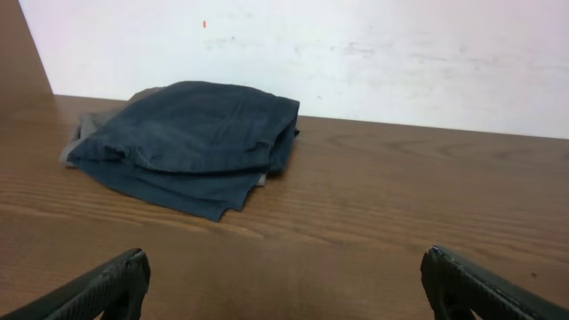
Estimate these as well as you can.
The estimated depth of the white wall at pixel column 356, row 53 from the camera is 524 mm.
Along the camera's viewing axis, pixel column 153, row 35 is 525 mm out.
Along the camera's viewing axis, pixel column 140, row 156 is 347 mm out.
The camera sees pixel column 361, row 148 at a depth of 503 mm.
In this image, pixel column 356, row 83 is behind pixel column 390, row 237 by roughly 225 mm.
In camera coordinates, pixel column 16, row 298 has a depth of 240 mm.
